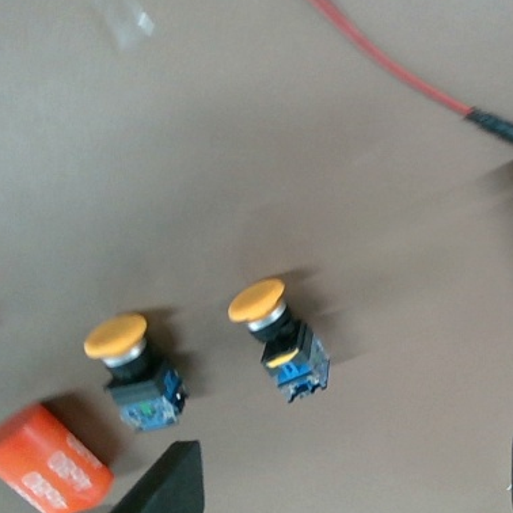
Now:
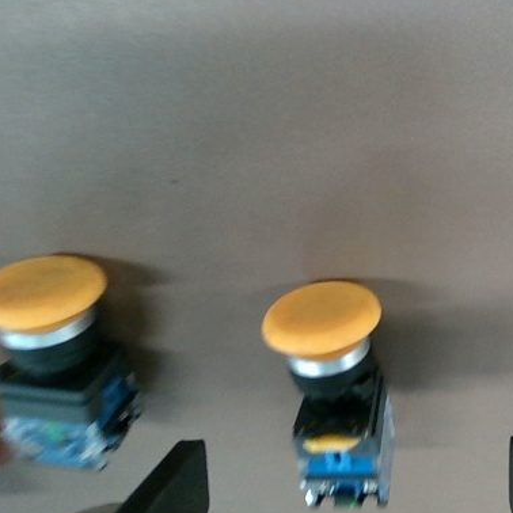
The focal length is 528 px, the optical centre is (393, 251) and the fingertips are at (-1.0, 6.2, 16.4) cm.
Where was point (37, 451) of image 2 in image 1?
[142, 422]
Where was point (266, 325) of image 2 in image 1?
[229, 311]
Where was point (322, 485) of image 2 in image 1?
[289, 388]
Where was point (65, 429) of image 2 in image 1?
[151, 404]
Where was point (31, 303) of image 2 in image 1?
[114, 338]
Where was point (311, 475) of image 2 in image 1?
[281, 383]
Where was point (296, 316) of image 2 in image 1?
[242, 302]
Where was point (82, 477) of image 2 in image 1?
[169, 430]
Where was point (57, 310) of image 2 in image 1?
[128, 338]
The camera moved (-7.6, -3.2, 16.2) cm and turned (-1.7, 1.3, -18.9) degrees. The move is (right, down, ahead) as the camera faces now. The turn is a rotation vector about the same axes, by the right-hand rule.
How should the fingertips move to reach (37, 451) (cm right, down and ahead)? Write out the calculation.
In image 1: (142, 422)
Lens distortion: small
Corrected for the turn = (142, 422) rotated by (1.7, -1.3, 18.9) degrees = (89, 315)
Disparity in y = 315 − 451 = -136 px
Pixels from centre = 315 − 251 = 64 px
Depth = (focal length × move down − pixels from centre × move ahead) ÷ disparity = (528 × (-3.2) − 64 × 16.2) ÷ (-136) = (-1689.6 − 1036.8) ÷ (-136) = -2726.4 ÷ (-136) = 20.0 cm
Right of the camera ≈ -13.7 cm
Down from the camera ≈ 7.7 cm
From the fingertips = (right, down, depth) − fingertips = (-13.7, 7.7, 20.0) − (-1.0, 6.2, 16.4) = (-12.7, 1.5, 3.6) cm
If I closed now, would that point be between the fingertips? no
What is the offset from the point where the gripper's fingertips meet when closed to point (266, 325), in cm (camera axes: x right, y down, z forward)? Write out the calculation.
In image 1: (229, 311)
Lens distortion: small
Corrected for the turn = (229, 311) rotated by (1.7, -1.3, 18.9) degrees = (208, 237)
Disparity in y = 237 − 325 = -88 px
Pixels from centre = 237 − 251 = -14 px
Depth = (focal length × move down − pixels from centre × move ahead) ÷ disparity = (528 × (-3.2) − (-14) × 16.2) ÷ (-88) = (-1689.6 − (-226.8)) ÷ (-88) = -1462.8 ÷ (-88) = 16.6 cm
Right of the camera = (x − centre x) × depth ÷ focal length = (266 − 393) × 16.6 ÷ 528 = -4.0 cm
Down from the camera = (y − centre y) × depth ÷ focal length = (325 − 251) × 16.6 ÷ 528 = 2.3 cm
From the fingertips = (right, down, depth) − fingertips = (-4.0, 2.3, 16.6) − (-1.0, 6.2, 16.4) = (-3.0, -3.9, 0.2) cm
If I closed now, would that point be between the fingertips? no
